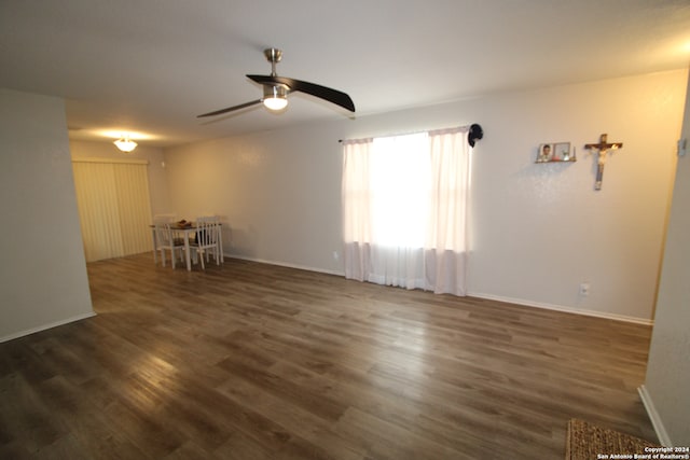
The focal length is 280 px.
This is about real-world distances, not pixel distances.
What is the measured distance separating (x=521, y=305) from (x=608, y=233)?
118 centimetres

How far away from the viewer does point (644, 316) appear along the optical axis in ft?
9.55

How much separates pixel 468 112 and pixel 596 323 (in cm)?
274

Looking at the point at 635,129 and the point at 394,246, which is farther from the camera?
the point at 394,246

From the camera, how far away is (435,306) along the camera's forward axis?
3.45 metres

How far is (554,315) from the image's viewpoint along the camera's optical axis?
124 inches

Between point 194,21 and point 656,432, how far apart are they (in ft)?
12.2

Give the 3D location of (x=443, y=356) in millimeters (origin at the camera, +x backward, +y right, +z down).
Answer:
(-2428, 852, 1090)

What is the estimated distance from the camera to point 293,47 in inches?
84.4

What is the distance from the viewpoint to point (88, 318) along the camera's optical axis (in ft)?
10.8

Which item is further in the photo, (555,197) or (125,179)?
(125,179)

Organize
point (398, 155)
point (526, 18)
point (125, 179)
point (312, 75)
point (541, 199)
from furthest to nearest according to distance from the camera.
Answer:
point (125, 179) > point (398, 155) > point (541, 199) > point (312, 75) > point (526, 18)

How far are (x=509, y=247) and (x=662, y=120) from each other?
1787 millimetres

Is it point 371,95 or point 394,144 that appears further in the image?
point 394,144

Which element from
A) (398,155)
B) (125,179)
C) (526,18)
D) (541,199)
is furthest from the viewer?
(125,179)

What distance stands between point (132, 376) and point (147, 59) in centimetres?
256

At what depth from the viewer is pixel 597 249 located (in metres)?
3.02

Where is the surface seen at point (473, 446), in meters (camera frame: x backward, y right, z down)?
(-1.57, 0.72, 1.21)

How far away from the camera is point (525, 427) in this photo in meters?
1.69

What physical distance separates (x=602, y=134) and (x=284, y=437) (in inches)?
154

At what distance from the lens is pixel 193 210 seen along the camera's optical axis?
22.4 feet

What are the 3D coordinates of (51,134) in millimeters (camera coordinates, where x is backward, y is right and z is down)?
(-3035, -3174, -1037)

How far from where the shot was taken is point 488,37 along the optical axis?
6.63ft
